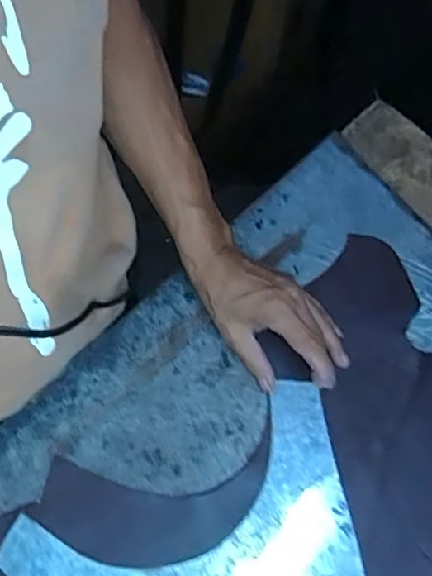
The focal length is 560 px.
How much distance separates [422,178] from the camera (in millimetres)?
593

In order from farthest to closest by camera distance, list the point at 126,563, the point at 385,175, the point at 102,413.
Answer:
1. the point at 385,175
2. the point at 102,413
3. the point at 126,563

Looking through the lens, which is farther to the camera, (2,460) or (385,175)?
(385,175)

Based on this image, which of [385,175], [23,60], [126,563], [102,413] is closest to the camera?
[23,60]

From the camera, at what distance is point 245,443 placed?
0.48 m

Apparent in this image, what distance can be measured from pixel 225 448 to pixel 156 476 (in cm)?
6.5

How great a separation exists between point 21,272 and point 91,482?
0.22 metres

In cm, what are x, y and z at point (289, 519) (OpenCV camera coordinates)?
(6.3, 19.6, 45.3)

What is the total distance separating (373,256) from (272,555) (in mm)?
294

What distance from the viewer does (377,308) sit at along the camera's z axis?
53.1cm

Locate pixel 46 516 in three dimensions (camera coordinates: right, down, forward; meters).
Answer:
(-0.142, 0.190, 0.439)

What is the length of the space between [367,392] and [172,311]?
192 millimetres

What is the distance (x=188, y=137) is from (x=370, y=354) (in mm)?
248

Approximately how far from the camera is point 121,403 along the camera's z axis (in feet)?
1.58

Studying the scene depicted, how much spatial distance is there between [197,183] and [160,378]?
0.561ft

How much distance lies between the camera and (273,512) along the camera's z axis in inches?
17.91

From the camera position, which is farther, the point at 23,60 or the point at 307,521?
the point at 307,521

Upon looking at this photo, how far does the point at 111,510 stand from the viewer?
44.7 cm

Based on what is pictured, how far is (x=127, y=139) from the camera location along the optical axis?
45.5 cm

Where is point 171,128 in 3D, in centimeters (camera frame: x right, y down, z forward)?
(-3.6, -12.3, 45.6)

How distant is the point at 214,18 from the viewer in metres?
1.21

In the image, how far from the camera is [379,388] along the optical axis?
1.642 ft
